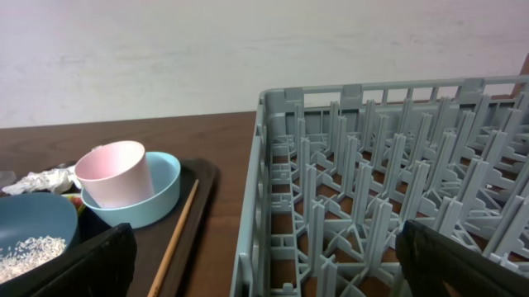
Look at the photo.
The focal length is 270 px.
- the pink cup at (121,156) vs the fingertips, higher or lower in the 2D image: higher
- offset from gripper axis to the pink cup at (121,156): left by 17.2 cm, then down by 7.4 cm
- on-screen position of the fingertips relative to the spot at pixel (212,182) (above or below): below
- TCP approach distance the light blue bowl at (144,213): 17.8 cm
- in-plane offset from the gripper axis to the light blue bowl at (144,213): left by 13.8 cm, then down by 12.7 cm
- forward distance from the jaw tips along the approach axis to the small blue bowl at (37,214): 18.3 cm
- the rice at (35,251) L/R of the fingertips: left
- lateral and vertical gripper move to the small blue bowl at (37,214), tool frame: left by 27.1 cm, then down by 13.4 cm
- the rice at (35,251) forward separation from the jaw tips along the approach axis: 15.1 cm
